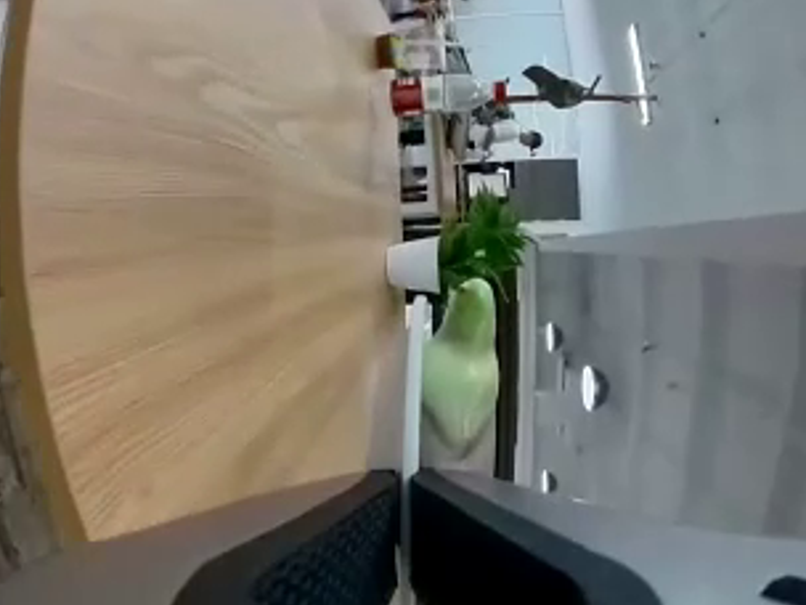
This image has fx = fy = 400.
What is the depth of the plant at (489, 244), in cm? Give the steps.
True size ≈ 15.1 cm
Endpoints: (441, 242), (528, 246)
Apparent size = √((528 − 441)² + (246 − 242)²) = 87 px
Depth = focal length × true size / apparent size = 400 × 15.1 / 87 = 69.4 cm
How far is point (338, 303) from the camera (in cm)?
47.5
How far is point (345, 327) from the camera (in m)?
0.503
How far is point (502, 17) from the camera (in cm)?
478.4
